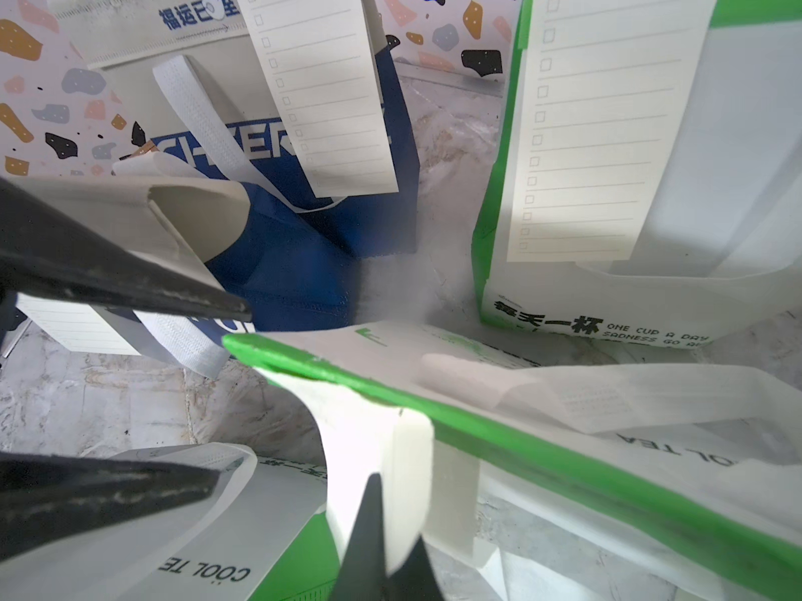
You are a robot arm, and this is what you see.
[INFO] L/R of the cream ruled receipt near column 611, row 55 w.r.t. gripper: Right.
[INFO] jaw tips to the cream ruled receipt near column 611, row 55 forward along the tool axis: 4.3 in.
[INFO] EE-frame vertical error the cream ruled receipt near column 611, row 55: Up: 4.3 in.
